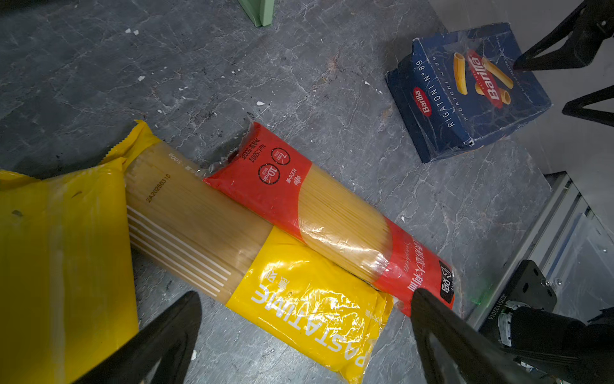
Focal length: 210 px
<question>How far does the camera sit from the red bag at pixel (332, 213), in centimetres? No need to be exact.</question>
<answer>About 22 centimetres</answer>
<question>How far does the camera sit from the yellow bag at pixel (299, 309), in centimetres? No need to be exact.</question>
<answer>About 20 centimetres</answer>
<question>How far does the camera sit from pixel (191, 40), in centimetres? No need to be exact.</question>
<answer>About 25 centimetres</answer>
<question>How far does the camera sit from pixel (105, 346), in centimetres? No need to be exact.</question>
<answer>About 15 centimetres</answer>
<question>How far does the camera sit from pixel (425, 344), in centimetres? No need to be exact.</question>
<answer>About 8 centimetres</answer>
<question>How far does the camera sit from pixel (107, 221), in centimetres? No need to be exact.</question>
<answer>About 16 centimetres</answer>
